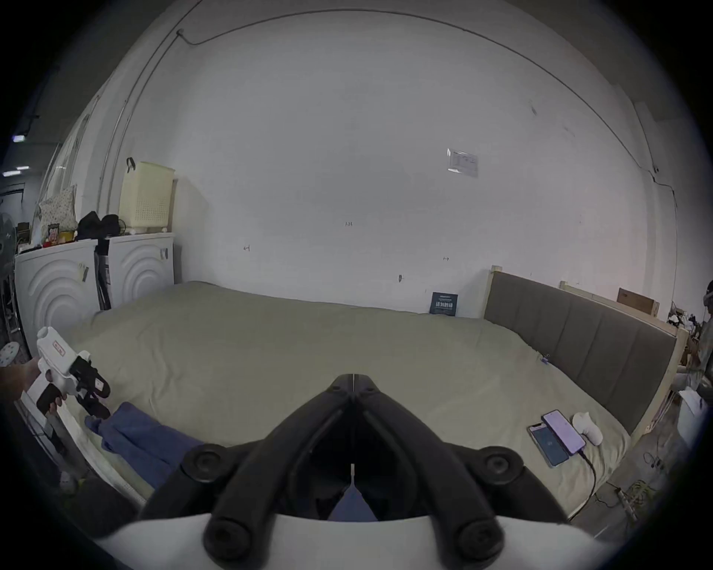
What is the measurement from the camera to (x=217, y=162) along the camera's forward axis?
1.109 meters

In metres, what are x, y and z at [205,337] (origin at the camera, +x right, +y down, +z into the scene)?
(-0.513, 0.178, 0.586)

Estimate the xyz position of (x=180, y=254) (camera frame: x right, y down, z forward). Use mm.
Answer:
(-1355, -239, 1242)

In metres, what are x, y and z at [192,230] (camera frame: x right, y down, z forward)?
(-1.194, -0.400, 1.206)

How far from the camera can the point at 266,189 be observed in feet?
3.774

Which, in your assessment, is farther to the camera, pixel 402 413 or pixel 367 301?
pixel 367 301

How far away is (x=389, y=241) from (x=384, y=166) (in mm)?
450

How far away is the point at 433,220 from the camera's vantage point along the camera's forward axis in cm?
116.7

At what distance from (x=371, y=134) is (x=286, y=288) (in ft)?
3.565

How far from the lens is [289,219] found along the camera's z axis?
118.7 cm

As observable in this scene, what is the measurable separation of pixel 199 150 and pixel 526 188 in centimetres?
242.5

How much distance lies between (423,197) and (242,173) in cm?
116.1

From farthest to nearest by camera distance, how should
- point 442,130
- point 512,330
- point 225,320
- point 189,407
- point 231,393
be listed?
1. point 442,130
2. point 512,330
3. point 225,320
4. point 231,393
5. point 189,407

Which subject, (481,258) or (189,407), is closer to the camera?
(189,407)

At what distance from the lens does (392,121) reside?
104.7 cm

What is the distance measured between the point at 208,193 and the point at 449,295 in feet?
5.833

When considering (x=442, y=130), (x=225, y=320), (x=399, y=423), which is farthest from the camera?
(x=442, y=130)

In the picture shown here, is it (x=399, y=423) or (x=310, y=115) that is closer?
(x=399, y=423)

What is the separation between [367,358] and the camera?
2.135ft

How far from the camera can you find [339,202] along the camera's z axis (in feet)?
3.812

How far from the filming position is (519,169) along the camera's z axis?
105.5 cm

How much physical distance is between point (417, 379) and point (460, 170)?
4.008ft

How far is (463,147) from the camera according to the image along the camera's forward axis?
1058 millimetres
